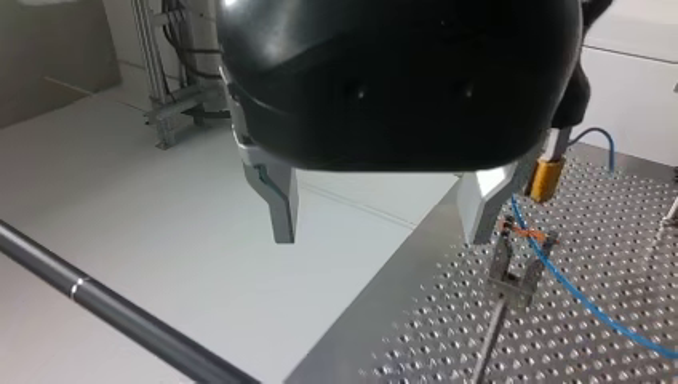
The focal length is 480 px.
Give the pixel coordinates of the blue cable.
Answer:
[576,292]

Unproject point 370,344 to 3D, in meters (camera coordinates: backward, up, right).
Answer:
(-0.429, -0.125, 0.024)

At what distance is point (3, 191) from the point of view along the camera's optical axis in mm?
1800

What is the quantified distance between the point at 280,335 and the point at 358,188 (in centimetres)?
63.7

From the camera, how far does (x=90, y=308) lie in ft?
1.636

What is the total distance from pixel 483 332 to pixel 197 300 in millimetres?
1120

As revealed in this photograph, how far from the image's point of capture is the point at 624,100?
84.0cm

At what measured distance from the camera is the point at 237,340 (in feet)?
4.282

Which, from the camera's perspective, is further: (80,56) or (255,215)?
(80,56)

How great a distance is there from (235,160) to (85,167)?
0.586m

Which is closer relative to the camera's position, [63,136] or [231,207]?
[231,207]

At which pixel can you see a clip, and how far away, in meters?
(531, 274), 0.320 meters

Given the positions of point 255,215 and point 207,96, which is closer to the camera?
point 255,215

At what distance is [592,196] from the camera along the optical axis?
2.100ft

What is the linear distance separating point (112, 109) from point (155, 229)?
1027mm

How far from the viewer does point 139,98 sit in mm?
2497

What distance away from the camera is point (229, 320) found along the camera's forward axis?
1.354 metres

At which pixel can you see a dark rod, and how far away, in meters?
(120, 308), 0.487 meters

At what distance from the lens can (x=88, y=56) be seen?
239.3 centimetres

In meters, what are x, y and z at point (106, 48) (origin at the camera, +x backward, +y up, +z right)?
(-2.446, 0.770, -1.186)
